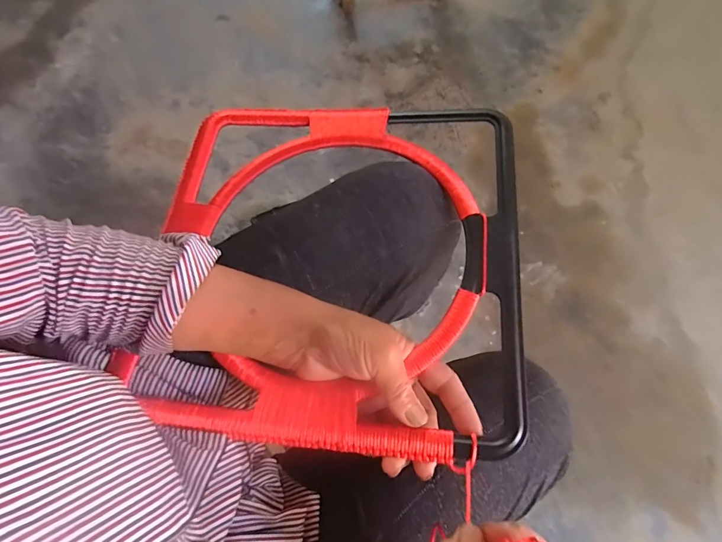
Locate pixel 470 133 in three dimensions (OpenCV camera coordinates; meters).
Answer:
(0.247, -0.310, 0.911)

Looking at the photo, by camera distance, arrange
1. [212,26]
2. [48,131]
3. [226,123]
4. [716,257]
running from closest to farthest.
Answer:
1. [226,123]
2. [716,257]
3. [48,131]
4. [212,26]

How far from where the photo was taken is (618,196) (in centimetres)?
84.5

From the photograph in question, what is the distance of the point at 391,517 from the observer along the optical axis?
1.059ft

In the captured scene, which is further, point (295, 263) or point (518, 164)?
point (518, 164)

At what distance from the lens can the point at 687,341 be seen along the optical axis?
0.742m

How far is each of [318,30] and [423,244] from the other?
3.069ft

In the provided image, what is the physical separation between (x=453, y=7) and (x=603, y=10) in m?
0.371

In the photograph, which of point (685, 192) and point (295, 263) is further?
point (685, 192)

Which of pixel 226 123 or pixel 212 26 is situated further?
pixel 212 26

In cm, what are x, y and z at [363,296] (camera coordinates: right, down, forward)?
(0.2, 2.4, 37.2)

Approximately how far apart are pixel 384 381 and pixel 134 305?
188mm

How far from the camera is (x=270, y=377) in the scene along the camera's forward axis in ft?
1.067

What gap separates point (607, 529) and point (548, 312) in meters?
0.355

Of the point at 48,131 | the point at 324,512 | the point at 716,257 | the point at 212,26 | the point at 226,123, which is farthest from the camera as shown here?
the point at 212,26

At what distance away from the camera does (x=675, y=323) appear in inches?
29.67

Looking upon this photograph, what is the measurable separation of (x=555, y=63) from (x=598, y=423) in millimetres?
801

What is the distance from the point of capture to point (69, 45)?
1022 millimetres

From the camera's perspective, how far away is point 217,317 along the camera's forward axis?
0.993 feet

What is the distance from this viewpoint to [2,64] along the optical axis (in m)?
1.012

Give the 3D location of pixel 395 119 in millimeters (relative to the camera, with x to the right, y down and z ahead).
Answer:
(36, -160, 429)

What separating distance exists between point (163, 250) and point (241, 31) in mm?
961

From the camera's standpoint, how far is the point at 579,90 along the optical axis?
931 mm
